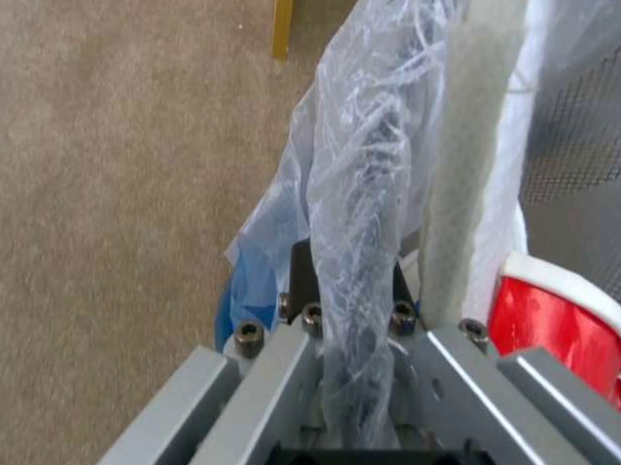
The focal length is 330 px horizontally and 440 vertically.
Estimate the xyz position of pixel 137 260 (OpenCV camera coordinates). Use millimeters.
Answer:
(-214, 26, 403)

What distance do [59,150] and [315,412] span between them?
1.605 feet

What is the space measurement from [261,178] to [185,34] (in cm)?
23.7

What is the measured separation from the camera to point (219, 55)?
1.771 ft

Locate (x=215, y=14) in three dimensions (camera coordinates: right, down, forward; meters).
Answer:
(-0.162, -0.281, 0.564)

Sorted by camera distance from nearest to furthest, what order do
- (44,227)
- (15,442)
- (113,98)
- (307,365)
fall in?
1. (307,365)
2. (15,442)
3. (44,227)
4. (113,98)

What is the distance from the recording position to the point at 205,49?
53.9 cm

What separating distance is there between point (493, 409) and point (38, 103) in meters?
0.58

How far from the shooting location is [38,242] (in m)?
0.39

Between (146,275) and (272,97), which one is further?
(272,97)

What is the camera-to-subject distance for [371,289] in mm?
102

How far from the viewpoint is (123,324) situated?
1.227 ft

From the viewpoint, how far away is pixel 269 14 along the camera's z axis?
59.0 cm

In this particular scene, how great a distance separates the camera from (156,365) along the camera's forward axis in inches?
14.39

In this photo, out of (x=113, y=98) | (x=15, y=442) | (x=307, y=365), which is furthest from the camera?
(x=113, y=98)

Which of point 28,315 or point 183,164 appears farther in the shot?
point 183,164

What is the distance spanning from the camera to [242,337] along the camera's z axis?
96 millimetres

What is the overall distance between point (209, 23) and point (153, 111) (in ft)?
0.53

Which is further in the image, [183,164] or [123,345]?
[183,164]

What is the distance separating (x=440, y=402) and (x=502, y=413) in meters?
0.02

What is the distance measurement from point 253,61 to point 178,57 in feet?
0.39

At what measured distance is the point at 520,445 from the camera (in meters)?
0.06

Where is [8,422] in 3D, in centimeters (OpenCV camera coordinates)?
(-30.3, 14.4, 32.3)
